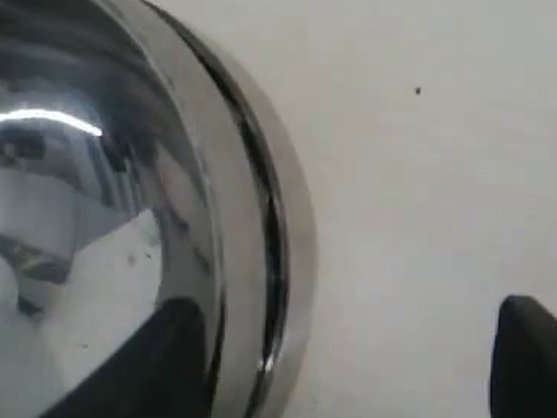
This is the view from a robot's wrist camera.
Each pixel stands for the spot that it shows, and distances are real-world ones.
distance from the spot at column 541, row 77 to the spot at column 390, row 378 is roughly 3.6 inches
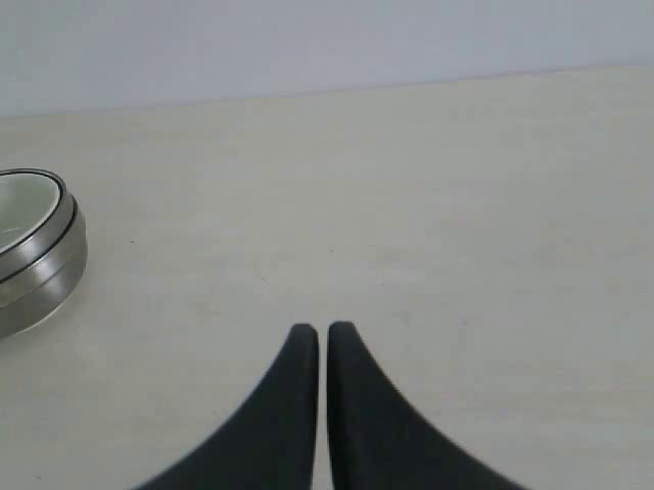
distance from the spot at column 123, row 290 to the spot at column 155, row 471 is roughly 6.4 inches
